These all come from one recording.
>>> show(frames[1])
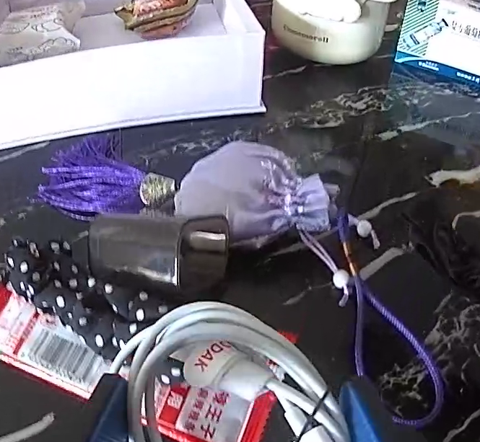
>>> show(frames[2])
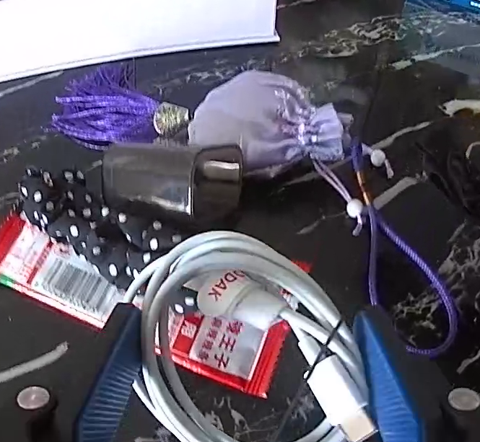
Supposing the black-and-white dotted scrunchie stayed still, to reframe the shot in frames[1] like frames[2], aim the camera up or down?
down
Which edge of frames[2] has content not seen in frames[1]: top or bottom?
bottom
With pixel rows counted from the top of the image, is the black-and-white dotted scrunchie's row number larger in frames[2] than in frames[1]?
no
